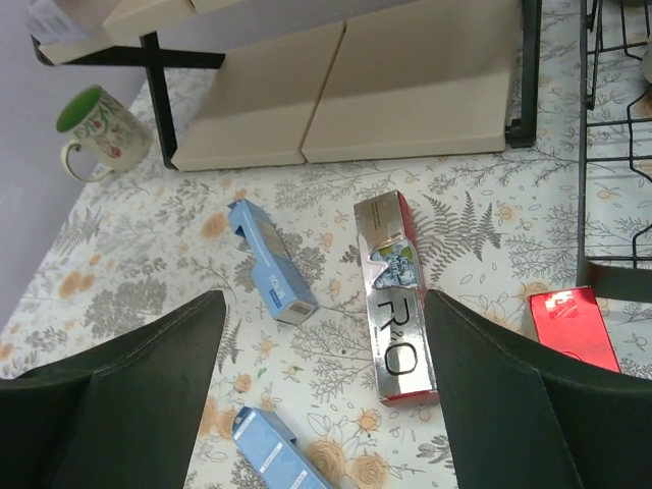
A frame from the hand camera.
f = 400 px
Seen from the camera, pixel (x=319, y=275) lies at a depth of 0.43 metres.
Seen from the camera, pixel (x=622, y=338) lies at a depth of 0.29 metres.
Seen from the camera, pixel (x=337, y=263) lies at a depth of 0.42 metres.
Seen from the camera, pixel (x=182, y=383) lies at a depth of 0.11 metres.
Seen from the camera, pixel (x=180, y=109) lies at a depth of 0.72 metres.
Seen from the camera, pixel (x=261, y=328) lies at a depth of 0.43 metres.
